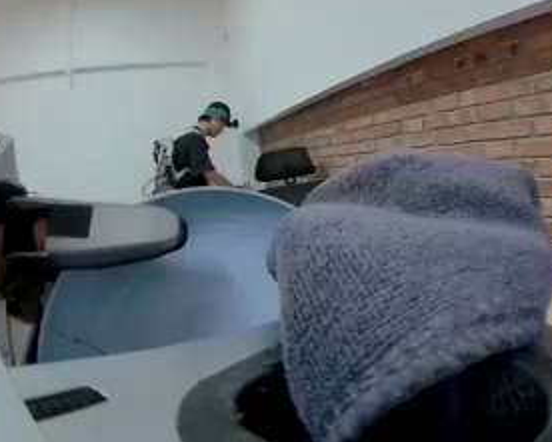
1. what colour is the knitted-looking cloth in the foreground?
The cloth is a greyish blue-purple.
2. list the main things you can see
cloth, large round pale-blue surface, gripper parts, person, black chair back, brick wall
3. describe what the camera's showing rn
A fuzzy cloth is bunched up close to the camera by the gripper, with a big round pale-blue surface behind it and a person in a cap and dark top standing near a brick wall.
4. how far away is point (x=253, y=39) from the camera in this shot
2.20 m
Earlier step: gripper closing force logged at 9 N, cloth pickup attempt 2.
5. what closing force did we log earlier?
9 N
